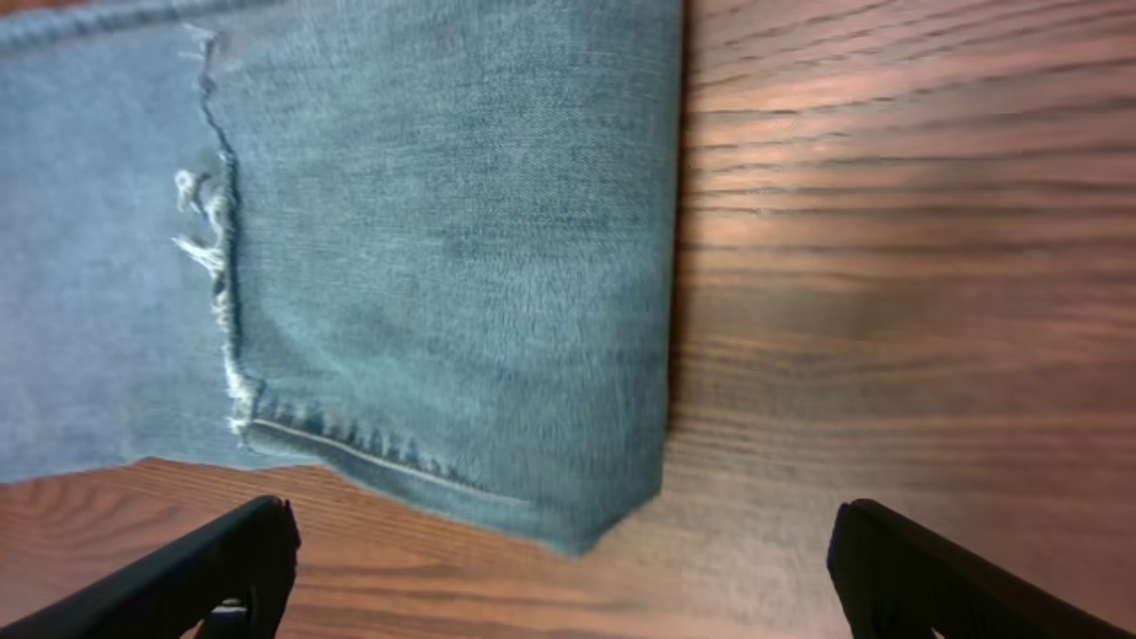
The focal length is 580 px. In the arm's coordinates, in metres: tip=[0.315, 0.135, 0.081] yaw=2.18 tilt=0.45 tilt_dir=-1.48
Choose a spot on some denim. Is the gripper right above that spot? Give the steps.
Denim: at (396, 157)
Where the gripper would land: (676, 378)
Gap right in the picture ≈ -0.090 m
Gap up in the picture ≈ 0.065 m
Picture right, in the arm's axes = (cos(yaw), sin(yaw)) = (cos(2.18), sin(2.18)) = (-0.572, 0.820)
Picture up, in the arm's axes = (-sin(yaw), cos(yaw)) = (-0.820, -0.572)
Move = gap right × picture right + gap up × picture up = -0.090 × (-0.572, 0.820) + 0.065 × (-0.820, -0.572) = (-0.002, -0.111) m
Goal = tip + move = (0.315, 0.135) + (-0.002, -0.111) = (0.313, 0.024) m
Distance to move = √((-0.002)² + (-0.111)²) = 0.111 m
Lined up (within 0.02 m)? 0.111 ≥ 0.02, so no
